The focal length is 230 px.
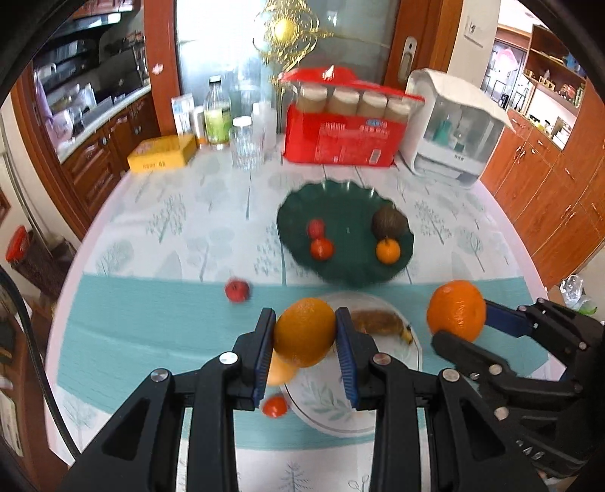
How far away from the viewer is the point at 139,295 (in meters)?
0.300

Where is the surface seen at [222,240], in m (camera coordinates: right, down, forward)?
(-0.131, -0.027, 0.375)

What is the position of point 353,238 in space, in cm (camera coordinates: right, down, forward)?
(9.0, -3.0, 39.1)

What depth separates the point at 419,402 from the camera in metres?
0.063

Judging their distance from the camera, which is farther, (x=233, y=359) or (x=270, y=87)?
(x=270, y=87)

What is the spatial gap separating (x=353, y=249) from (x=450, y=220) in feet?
0.938

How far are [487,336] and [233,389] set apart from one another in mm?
439

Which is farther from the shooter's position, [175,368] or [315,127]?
[315,127]

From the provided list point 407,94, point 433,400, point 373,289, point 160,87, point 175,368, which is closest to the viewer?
point 433,400

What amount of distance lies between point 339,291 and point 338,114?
352 mm

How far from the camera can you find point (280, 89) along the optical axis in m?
0.542

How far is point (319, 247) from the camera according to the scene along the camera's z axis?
13.61 inches

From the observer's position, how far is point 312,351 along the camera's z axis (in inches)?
4.10

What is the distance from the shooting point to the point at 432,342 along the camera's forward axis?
0.120 meters

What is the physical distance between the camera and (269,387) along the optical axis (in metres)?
0.250

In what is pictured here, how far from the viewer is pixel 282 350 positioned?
4.15 inches

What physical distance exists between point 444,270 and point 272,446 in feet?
1.314

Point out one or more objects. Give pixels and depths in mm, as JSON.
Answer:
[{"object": "banana", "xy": [380, 321], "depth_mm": 280}, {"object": "counter", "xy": [159, 226], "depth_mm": 382}, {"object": "tomato", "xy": [274, 406], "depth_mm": 218}, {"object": "table", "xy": [190, 212], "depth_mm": 408}, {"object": "small orange", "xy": [303, 332], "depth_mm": 104}]
